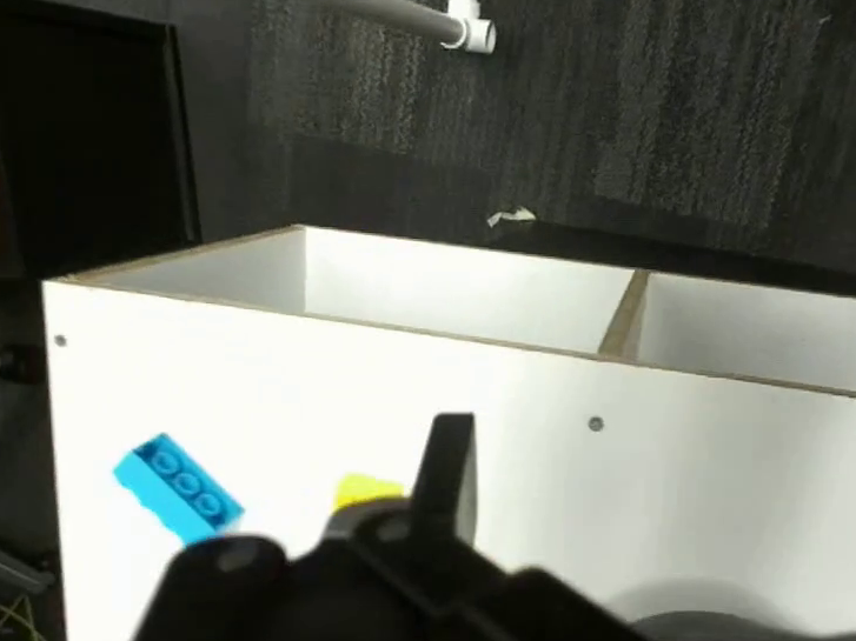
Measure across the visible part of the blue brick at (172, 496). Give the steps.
Actual size ≈ 3.4 cm
Endpoints: (154, 515), (201, 467)
Apparent size = √((201 - 154)² + (515 - 467)²) = 67 px
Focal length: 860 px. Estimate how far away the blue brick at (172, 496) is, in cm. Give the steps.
Distance from the camera = focal length × actual size / apparent size = 860 × 3.4 / 67 = 43.6 cm
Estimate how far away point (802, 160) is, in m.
1.147
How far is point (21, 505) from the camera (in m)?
1.572
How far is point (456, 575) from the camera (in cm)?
10.2
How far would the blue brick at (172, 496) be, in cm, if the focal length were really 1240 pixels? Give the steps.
Distance from the camera = focal length × actual size / apparent size = 1240 × 3.4 / 67 = 62.9 cm
